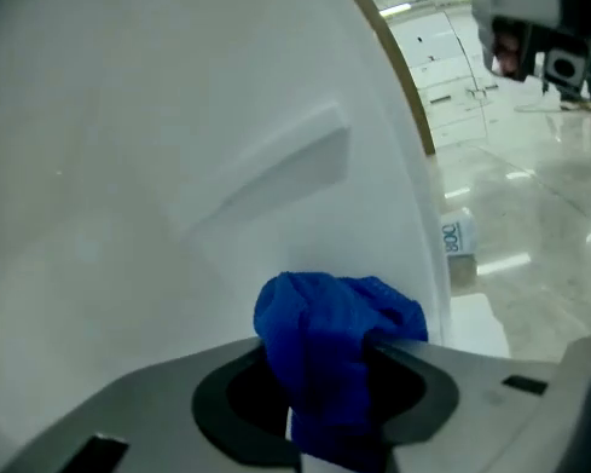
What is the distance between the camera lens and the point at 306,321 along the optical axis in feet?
0.237

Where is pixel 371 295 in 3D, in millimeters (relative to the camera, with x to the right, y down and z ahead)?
(40, 32, 88)

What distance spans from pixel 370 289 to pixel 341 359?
0.039m

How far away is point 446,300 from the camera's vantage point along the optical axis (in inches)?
3.75

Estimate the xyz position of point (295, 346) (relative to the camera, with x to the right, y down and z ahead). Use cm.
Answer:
(-0.1, 4.6, 6.9)

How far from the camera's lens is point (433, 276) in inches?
3.51

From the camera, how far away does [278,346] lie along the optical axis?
6.9 centimetres

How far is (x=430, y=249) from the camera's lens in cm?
8.4

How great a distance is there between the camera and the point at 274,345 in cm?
7.0

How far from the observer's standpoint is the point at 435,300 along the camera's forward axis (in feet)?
0.309

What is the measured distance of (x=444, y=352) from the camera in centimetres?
5.3

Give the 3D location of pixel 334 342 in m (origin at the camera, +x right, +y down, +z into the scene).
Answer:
(0.015, 0.045, 0.068)

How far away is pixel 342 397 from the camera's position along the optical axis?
64 mm
